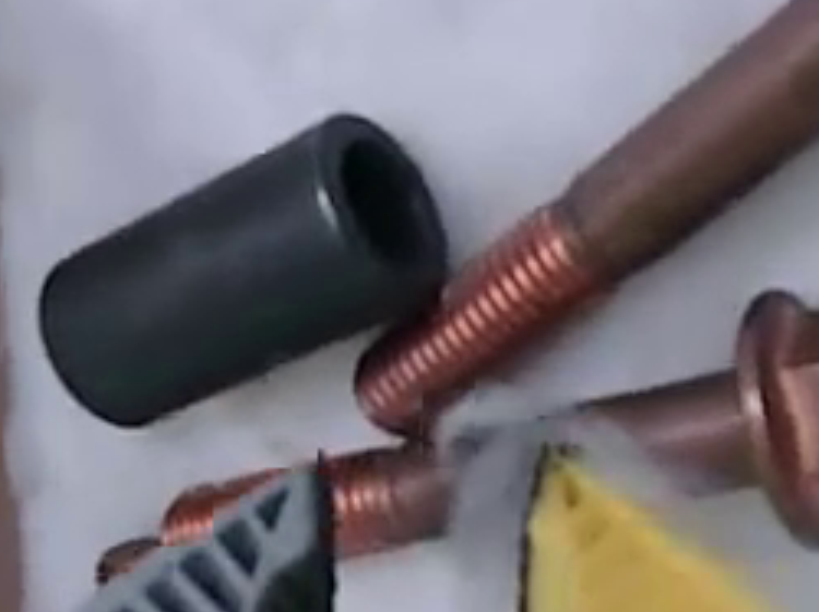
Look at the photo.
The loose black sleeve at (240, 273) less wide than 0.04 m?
yes
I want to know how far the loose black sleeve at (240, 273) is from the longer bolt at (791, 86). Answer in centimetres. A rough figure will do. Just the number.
5
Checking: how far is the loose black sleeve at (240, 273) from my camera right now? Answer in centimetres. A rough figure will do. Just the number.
13
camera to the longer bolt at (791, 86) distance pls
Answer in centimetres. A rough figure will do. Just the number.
11
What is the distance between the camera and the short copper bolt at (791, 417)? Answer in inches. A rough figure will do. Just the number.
5
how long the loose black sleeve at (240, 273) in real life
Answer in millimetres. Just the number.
41
